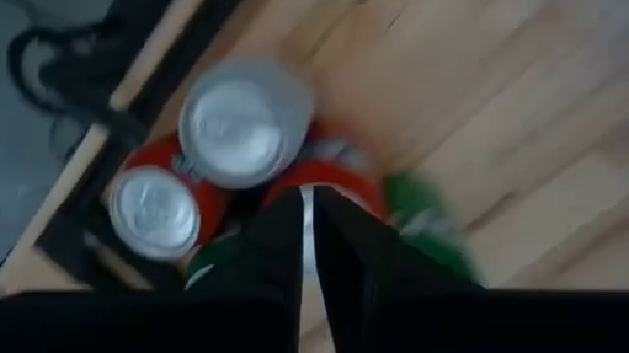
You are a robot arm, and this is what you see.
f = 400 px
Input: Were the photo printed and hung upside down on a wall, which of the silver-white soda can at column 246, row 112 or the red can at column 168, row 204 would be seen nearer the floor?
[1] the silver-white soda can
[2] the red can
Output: 1
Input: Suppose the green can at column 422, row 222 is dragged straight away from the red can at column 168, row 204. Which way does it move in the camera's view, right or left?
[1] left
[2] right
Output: 2
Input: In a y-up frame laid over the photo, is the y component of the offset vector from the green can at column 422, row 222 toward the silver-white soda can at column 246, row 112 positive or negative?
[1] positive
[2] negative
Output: 1
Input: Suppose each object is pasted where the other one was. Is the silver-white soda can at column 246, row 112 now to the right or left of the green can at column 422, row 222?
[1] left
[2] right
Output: 2
